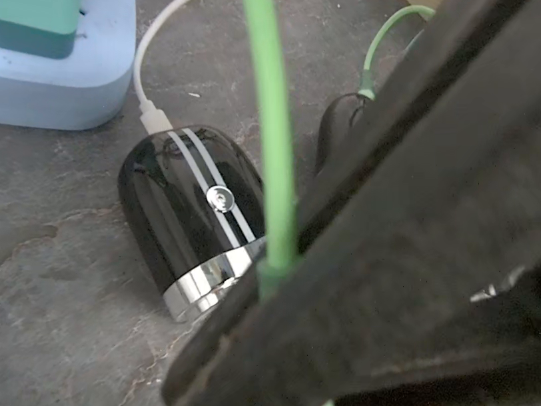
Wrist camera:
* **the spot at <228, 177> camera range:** 17.5 cm
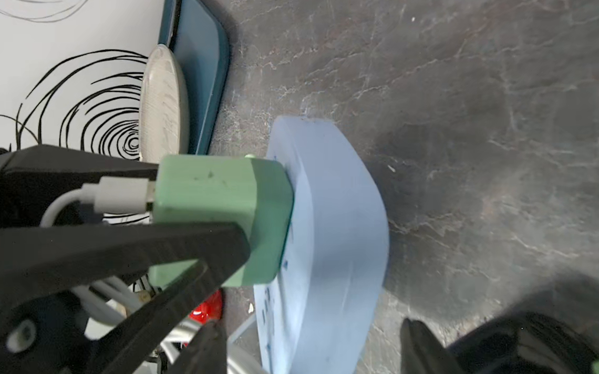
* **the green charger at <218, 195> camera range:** 11.8 cm
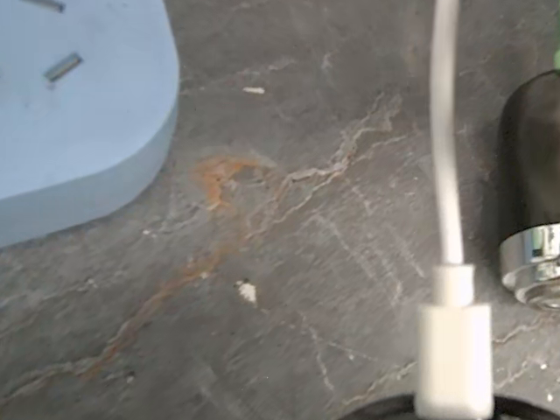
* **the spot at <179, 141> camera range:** 16.3 cm
